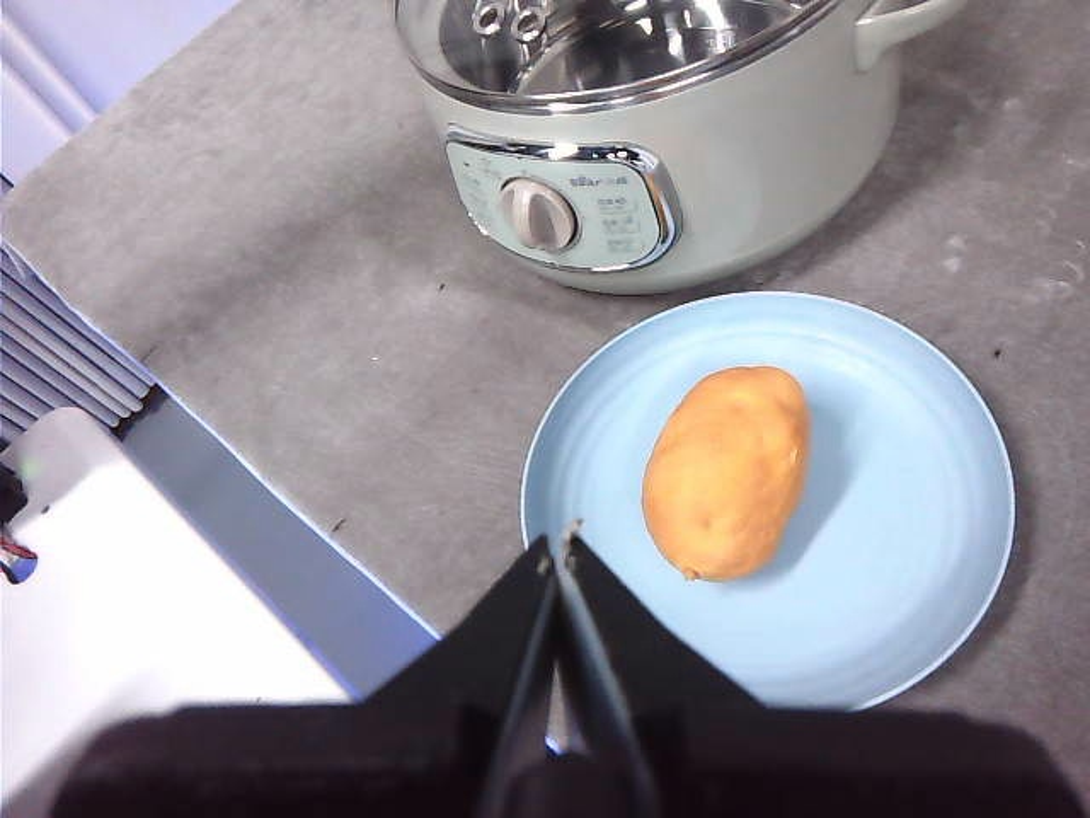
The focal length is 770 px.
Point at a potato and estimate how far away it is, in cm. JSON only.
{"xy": [728, 472], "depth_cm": 29.3}
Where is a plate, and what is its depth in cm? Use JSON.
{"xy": [920, 564], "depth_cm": 30.8}
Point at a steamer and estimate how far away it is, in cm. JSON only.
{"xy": [767, 190], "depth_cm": 35.1}
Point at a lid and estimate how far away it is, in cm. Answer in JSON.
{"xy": [631, 41], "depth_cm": 47.3}
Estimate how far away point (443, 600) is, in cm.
36.4
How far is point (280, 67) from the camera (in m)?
0.682
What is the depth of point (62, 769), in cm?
37.6
